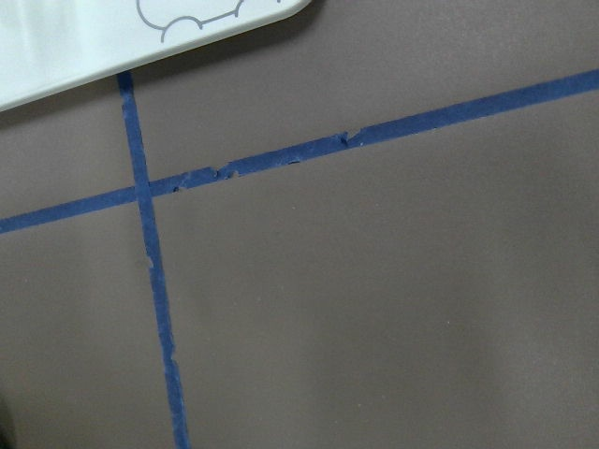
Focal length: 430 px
how far away is the surface at (461, 372) from the camera in this shot
Answer in cm. Return JSON. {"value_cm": 22.7}
Any idea how far the surface at (461, 372) is from the surface at (539, 183) (cm)? Return JSON. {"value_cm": 10.5}
Say how far the surface at (195, 158) is from the surface at (398, 201). Answer in cm. Return JSON. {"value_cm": 12.5}
Assess if the surface at (254, 152) is at a larger distance from the camera than the surface at (539, 183). Return JSON. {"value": true}
What is the distance between the camera and the surface at (195, 158) (cm)? Return JSON. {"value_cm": 26.6}
